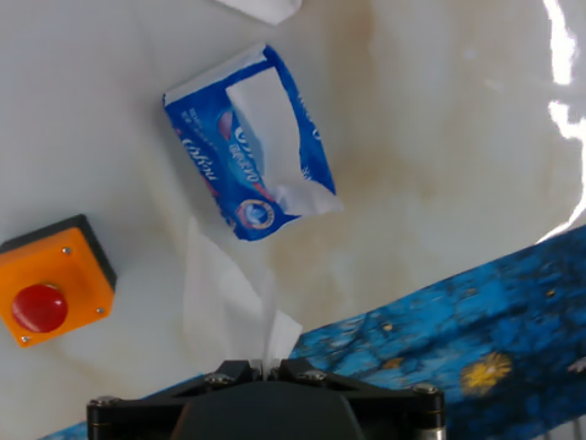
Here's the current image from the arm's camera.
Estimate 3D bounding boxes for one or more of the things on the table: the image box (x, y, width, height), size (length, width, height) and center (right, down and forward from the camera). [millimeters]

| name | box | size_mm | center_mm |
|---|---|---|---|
| blue tissue pack | [164, 44, 178, 197] | [136, 99, 91] | [-29, -55, 437] |

